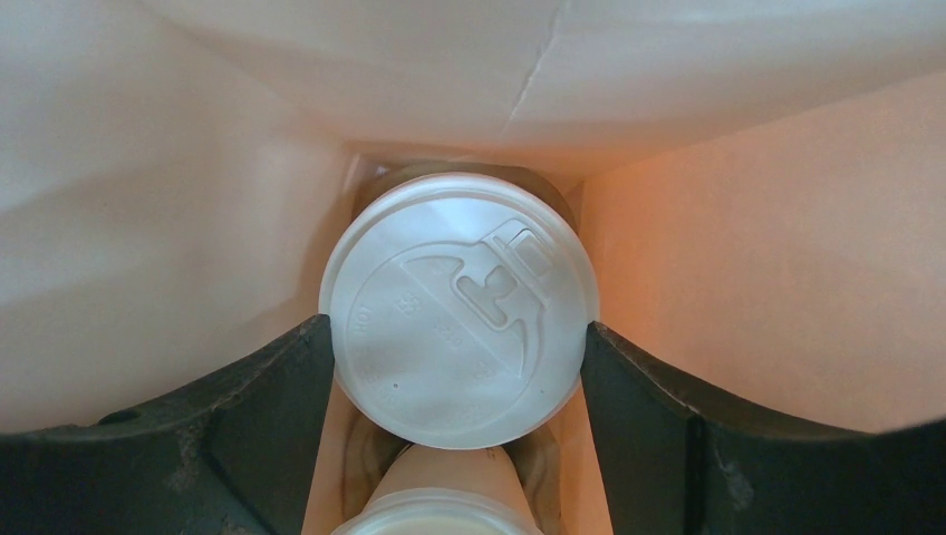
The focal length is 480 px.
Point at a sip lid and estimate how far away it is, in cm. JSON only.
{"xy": [457, 298], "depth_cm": 13.8}
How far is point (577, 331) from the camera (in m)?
0.14
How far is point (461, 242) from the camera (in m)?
0.14
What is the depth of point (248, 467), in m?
0.09
